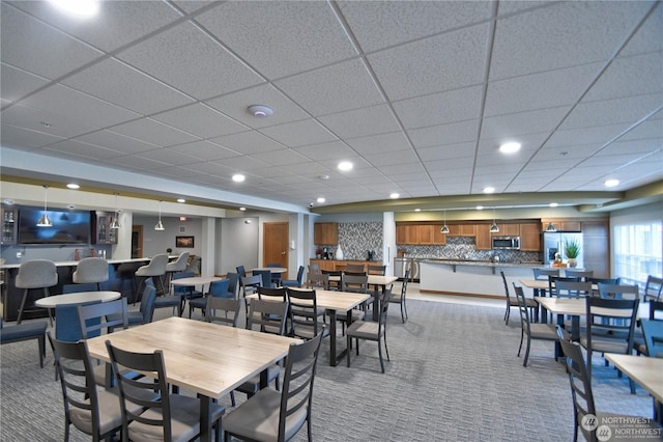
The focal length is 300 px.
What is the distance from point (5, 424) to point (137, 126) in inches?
104

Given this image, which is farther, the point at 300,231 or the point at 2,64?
the point at 300,231

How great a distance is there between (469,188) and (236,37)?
5662 mm

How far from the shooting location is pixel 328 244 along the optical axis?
1051 cm

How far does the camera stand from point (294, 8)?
1289 millimetres

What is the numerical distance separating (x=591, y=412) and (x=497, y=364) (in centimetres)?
221

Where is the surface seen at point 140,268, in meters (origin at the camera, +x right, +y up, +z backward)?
(-4.28, -1.06, -6.62)

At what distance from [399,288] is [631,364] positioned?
7.34m

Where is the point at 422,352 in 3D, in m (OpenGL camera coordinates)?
(1.22, -1.76, -3.97)

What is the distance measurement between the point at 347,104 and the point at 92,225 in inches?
385

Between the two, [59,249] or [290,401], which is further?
[59,249]

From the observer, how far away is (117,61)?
1.69m

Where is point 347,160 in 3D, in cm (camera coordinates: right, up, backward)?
(21, 79, -383)

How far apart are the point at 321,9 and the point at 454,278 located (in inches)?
300

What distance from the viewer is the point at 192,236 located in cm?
1224

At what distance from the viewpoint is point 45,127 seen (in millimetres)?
2686

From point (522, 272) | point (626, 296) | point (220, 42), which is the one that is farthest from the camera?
point (522, 272)

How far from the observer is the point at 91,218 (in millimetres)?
8758

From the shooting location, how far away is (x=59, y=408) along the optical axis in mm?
2623

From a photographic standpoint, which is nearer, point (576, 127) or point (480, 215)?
point (576, 127)

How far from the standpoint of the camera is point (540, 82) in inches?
74.0

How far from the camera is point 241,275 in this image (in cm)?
641

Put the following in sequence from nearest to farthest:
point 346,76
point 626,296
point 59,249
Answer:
point 346,76, point 626,296, point 59,249
